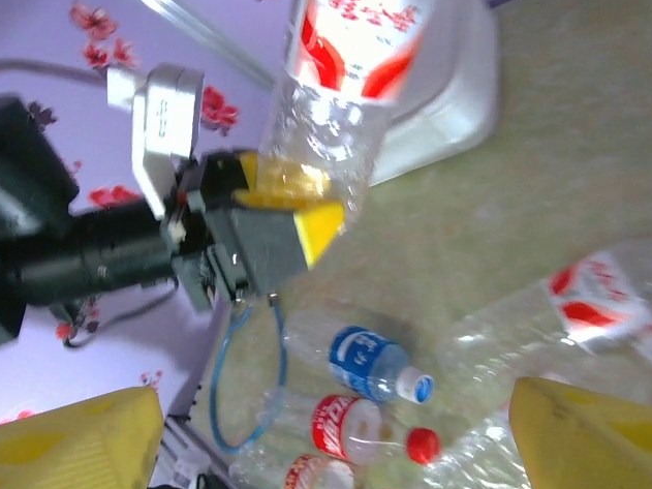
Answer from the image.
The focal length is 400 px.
the surface at (457, 444) distance to camera (cm):
37.0
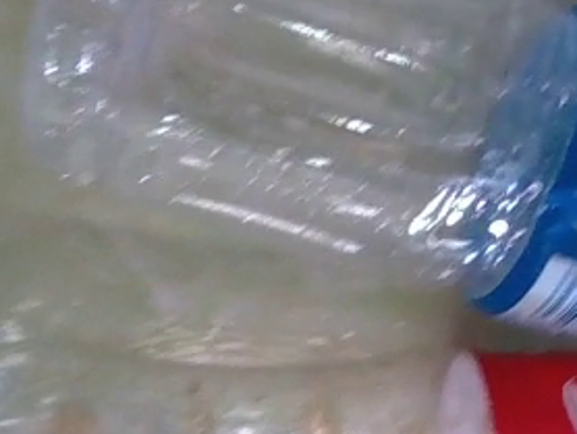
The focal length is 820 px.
the surface at (40, 256) distance to camera (cm):
20.4
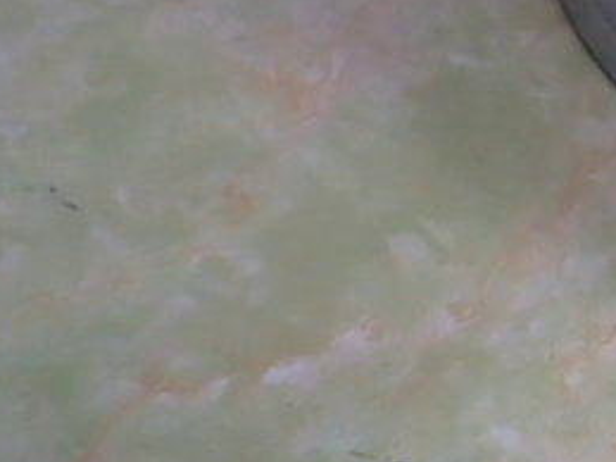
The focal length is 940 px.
the surface at (39, 86) distance to camera (cm):
30.7
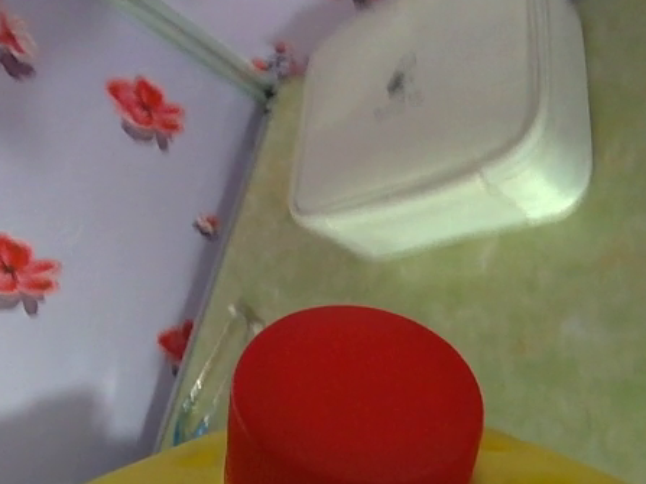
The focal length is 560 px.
the surface at (432, 187) distance to camera (cm):
42.7
